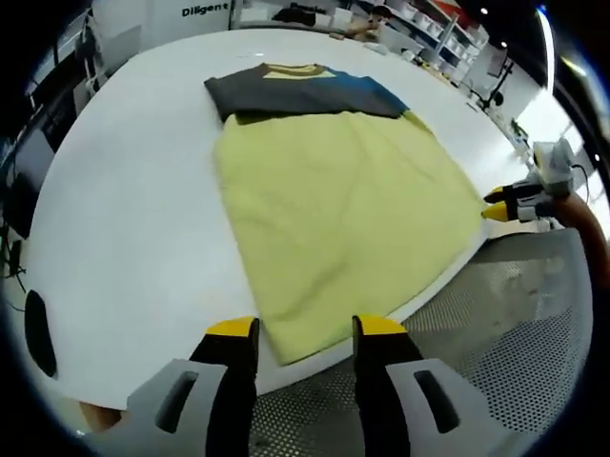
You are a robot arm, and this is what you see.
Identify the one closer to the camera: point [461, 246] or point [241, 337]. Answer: That would be point [241, 337].
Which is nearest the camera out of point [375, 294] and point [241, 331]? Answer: The closer one is point [241, 331].
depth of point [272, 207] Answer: I'd estimate 14.5 centimeters.
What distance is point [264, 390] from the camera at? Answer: It's 9.0 centimeters away.
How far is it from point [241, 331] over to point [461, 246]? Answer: Estimated: 21.9 centimeters.
